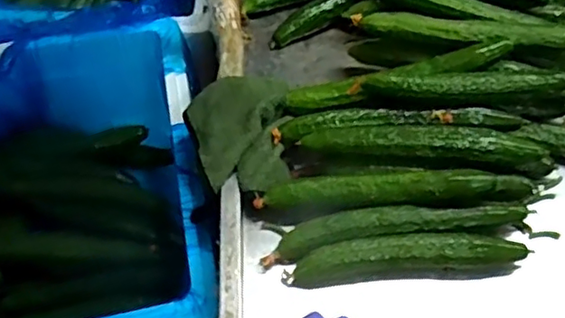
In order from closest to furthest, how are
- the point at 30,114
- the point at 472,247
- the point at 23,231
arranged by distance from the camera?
the point at 472,247 → the point at 23,231 → the point at 30,114

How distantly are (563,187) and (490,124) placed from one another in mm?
110

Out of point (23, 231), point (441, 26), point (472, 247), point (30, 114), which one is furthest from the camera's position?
point (30, 114)

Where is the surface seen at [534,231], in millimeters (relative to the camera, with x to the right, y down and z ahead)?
(258, 74, 605)

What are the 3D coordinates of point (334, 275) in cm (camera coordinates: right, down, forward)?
(4.8, 10.9, 56.0)

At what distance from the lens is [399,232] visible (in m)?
0.577

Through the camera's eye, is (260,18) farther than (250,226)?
Yes

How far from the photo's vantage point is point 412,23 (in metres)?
0.640

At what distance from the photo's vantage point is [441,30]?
636mm

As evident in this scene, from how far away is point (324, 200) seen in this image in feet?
1.930

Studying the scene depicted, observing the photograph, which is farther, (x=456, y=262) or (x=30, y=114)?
(x=30, y=114)

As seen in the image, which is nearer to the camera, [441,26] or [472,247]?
[472,247]

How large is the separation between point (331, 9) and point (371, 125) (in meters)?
0.199

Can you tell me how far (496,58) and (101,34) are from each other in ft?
1.687

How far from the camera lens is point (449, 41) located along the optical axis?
0.640 meters

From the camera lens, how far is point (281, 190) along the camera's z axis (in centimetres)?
58.8

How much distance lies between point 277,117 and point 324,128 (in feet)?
0.212

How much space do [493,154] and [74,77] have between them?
1.940ft

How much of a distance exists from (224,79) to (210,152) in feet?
0.287

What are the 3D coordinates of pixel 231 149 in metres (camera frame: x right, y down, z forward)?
(-0.052, -0.010, 0.621)

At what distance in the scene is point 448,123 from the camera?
618 millimetres

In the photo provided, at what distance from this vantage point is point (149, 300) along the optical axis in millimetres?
750

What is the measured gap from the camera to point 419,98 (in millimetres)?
612
